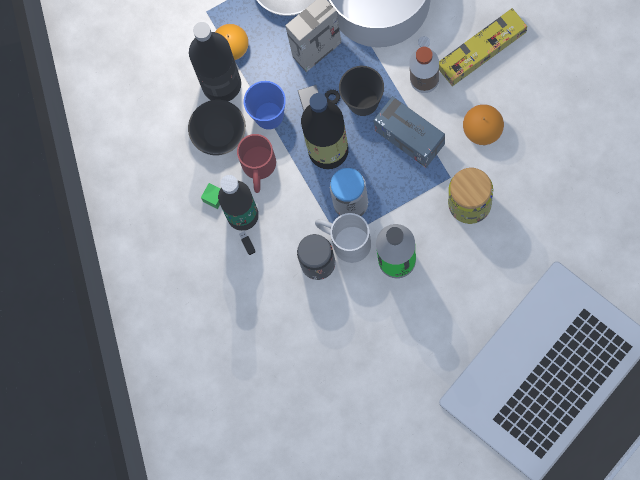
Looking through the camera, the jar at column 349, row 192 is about 10.7 ft away.
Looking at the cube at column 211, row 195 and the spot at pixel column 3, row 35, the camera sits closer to the cube at column 211, row 195.
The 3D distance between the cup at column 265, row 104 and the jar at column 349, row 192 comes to 1.0 ft.
